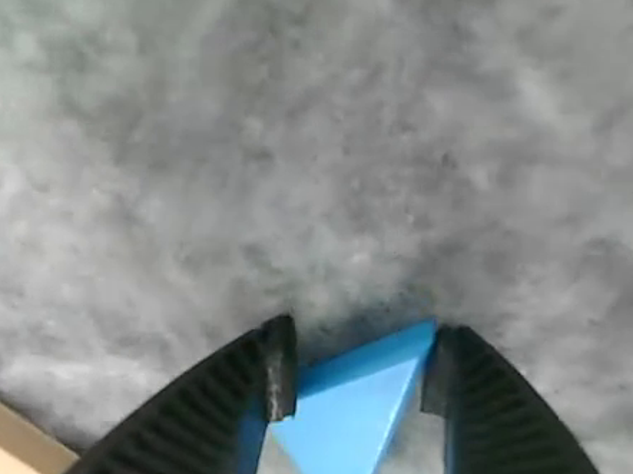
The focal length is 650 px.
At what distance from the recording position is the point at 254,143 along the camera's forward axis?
0.336 feet

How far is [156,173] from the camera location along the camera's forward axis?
106 mm

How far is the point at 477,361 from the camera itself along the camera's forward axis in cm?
10.6

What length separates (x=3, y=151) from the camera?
0.107 meters

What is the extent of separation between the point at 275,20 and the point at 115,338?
0.067 meters

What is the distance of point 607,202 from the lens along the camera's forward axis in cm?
10.2

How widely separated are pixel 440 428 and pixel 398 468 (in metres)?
0.014

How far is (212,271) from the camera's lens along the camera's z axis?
0.115 m

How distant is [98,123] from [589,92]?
0.075 m

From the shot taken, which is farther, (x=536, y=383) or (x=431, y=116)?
(x=536, y=383)

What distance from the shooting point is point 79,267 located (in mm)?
116

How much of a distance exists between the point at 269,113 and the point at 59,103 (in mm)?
33

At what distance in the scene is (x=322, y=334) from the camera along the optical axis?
0.119m

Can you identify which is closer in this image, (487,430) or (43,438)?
(487,430)

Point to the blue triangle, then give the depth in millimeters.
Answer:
(351, 426), 113 millimeters

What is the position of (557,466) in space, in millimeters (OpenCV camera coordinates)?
(33, 31, 88)

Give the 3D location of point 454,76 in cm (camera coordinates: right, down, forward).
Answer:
(2.0, -2.3, 9.5)
